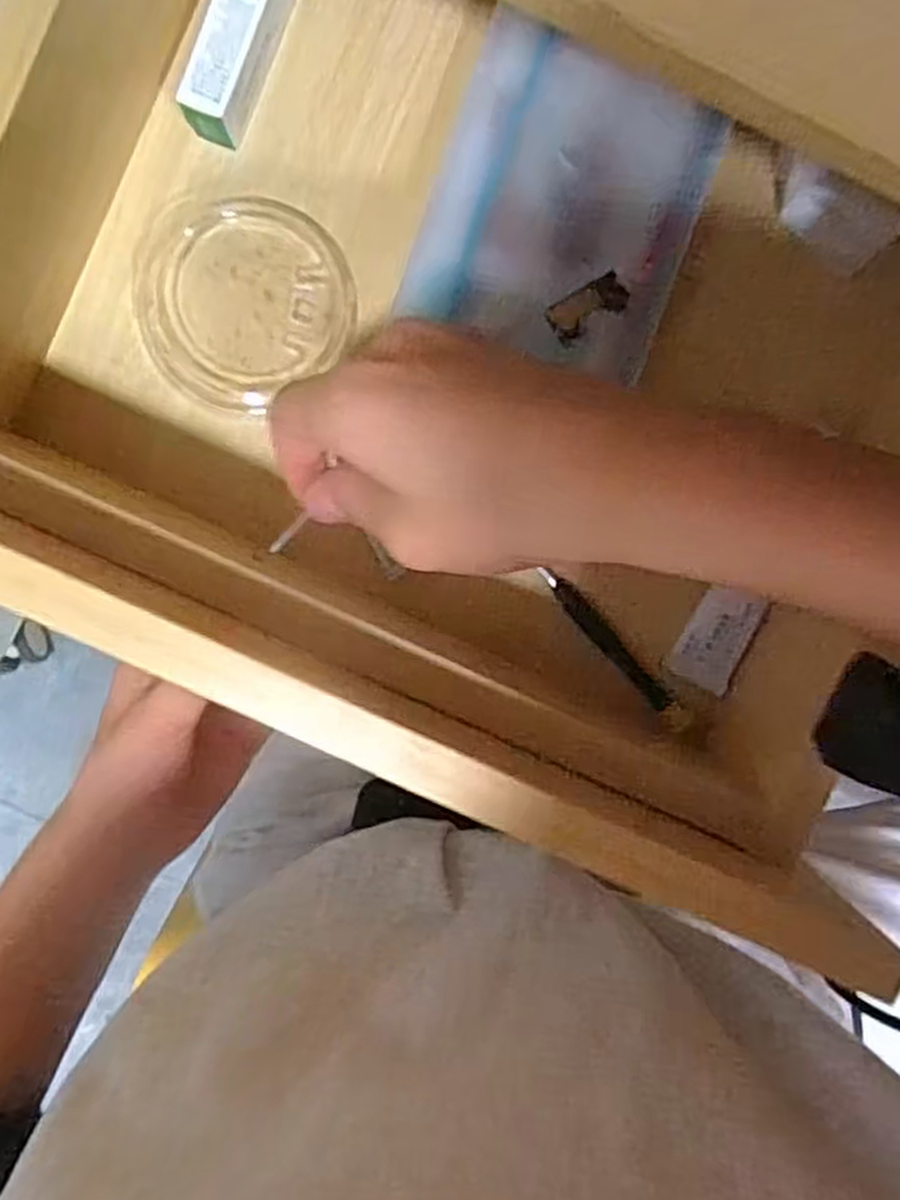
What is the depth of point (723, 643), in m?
0.361
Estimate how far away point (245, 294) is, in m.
0.345
